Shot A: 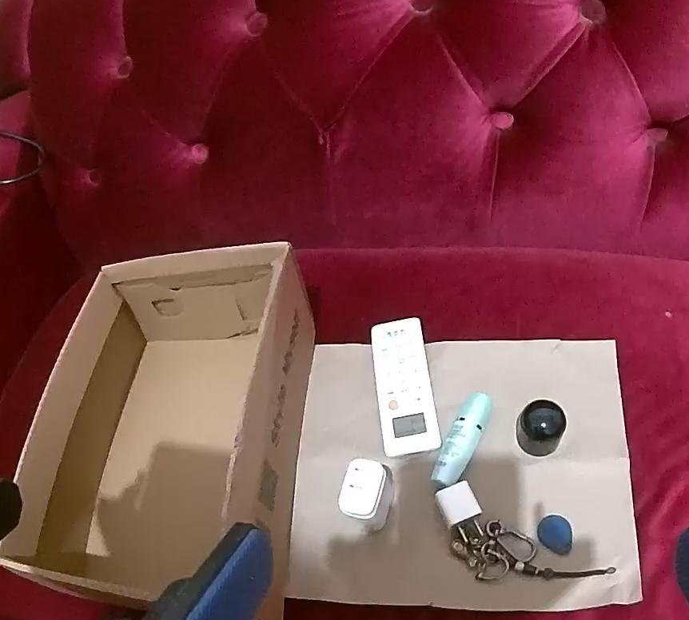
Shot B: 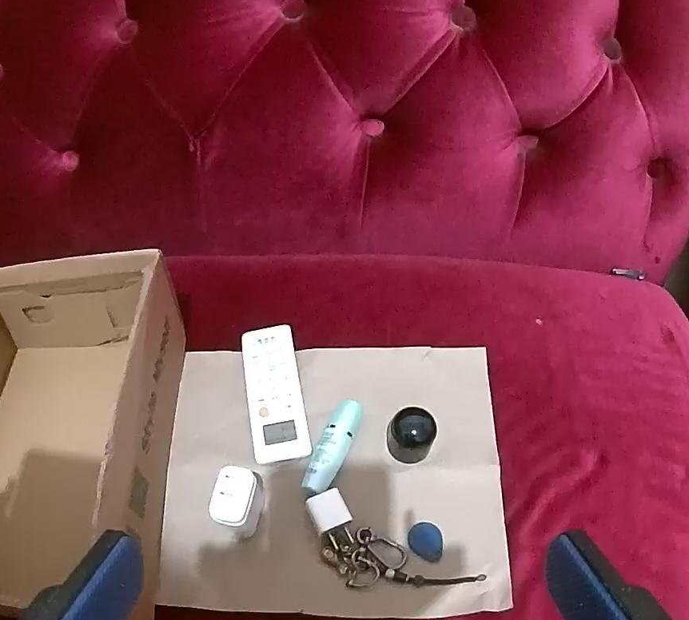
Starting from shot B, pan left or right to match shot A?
left
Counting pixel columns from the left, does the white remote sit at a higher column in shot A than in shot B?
yes
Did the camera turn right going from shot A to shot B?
yes
